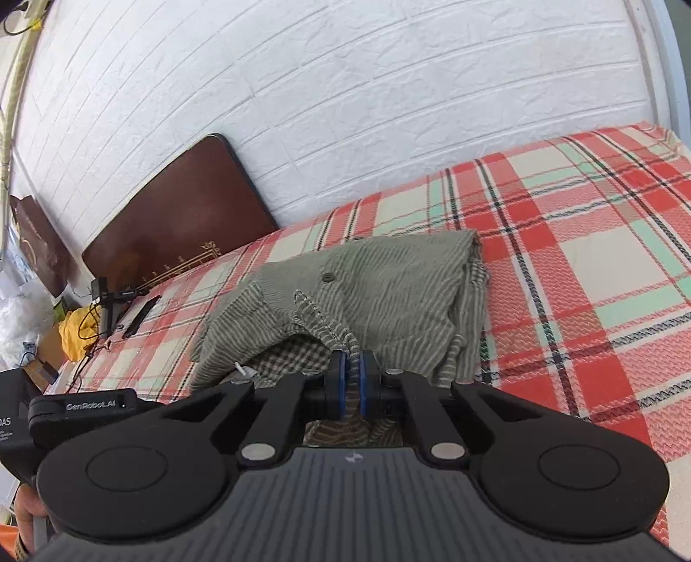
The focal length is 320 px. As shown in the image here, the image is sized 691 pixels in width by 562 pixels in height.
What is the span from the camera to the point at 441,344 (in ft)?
0.524

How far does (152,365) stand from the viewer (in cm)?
45.0

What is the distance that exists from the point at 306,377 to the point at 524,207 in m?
0.309

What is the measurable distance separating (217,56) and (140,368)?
1.908 ft

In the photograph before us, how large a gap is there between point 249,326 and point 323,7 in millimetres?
499

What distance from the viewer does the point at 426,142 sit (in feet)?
1.650

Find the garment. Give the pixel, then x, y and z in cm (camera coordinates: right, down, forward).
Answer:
(389, 285), at (2.3, 0.5, 21.3)

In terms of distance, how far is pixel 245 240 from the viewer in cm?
68.2

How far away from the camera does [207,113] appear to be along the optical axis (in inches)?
20.78

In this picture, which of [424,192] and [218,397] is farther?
[424,192]

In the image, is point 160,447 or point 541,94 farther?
point 541,94

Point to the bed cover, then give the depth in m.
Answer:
[583, 242], 0.234 m

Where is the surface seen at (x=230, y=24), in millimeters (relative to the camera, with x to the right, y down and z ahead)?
(-219, -450, 409)

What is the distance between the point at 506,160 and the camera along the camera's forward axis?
15.64 inches

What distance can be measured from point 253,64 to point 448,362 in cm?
56.5

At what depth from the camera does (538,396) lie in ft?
0.538

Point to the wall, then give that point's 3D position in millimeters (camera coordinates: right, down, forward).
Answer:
(346, 87), at (-13, -316, 468)

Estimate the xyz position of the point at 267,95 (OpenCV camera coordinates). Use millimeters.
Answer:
(-153, -325, 495)

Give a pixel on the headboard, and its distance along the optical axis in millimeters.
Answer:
[182,208], 665 millimeters

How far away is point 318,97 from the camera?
1.596 feet

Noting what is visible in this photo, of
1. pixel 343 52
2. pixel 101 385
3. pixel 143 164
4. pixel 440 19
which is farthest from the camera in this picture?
pixel 143 164
